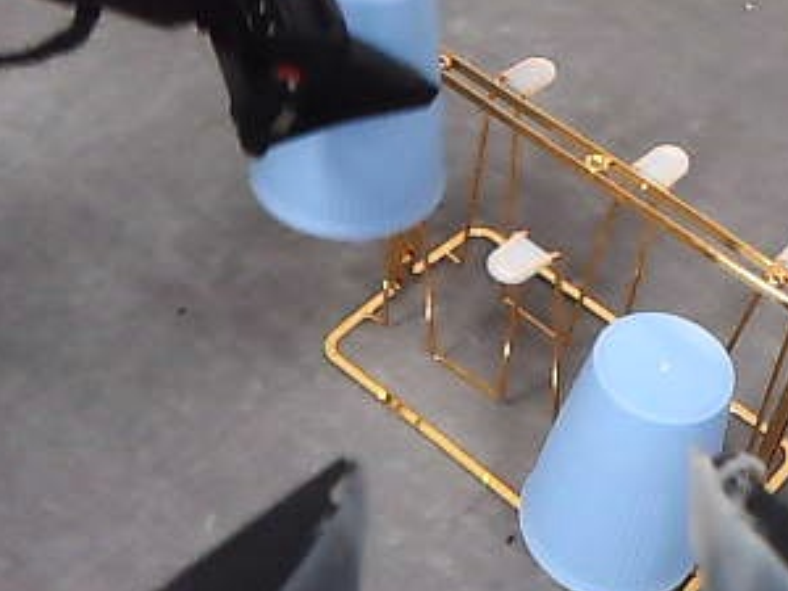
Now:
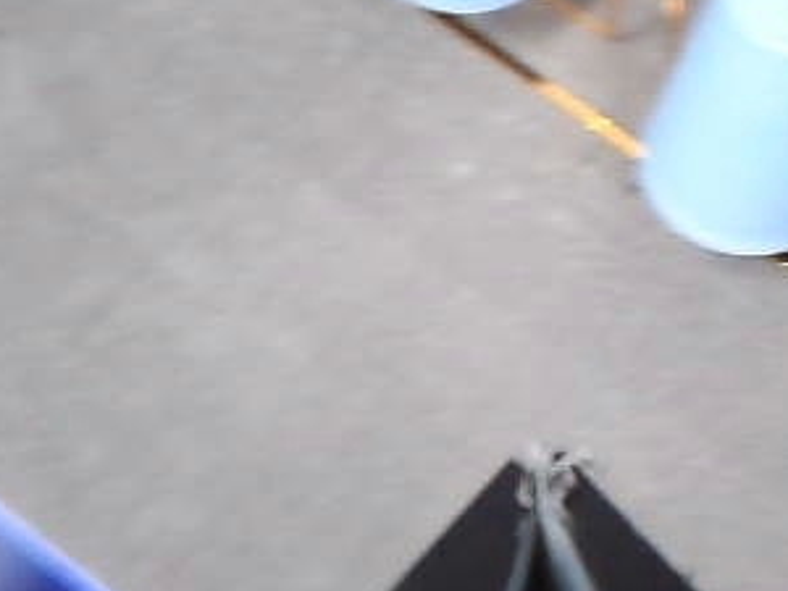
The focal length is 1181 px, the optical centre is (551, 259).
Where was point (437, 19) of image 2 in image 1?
[344, 374]
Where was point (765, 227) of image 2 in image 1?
[629, 579]
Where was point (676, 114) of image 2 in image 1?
[551, 468]
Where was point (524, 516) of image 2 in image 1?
on the gripper
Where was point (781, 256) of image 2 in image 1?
out of view
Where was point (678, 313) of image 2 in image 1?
out of view
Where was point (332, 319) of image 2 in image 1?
out of view
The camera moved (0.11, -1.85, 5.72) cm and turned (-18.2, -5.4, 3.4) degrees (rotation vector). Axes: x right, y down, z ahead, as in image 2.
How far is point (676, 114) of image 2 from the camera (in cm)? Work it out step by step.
In image 1: (551, 468)
Lens distortion: small
Corrected for the turn = (551, 468) rotated by (18.2, 5.4, -3.4) degrees = (664, 86)
Disparity in y = 86 - 114 = -28 px
Pixels from centre = 86 - 259 = -173 px
Depth = (focal length * move down - pixels from centre * move ahead) / disparity = (1181 * (-1.85) - (-173) * 5.72) / (-28) = (-2184.85 - (-989.56)) / (-28) = -1195.29 / (-28) = 42.7 cm
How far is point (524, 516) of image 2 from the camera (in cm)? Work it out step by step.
In image 1: it moves with the camera, so can't triangulate
Estimated depth: about 11.3 cm
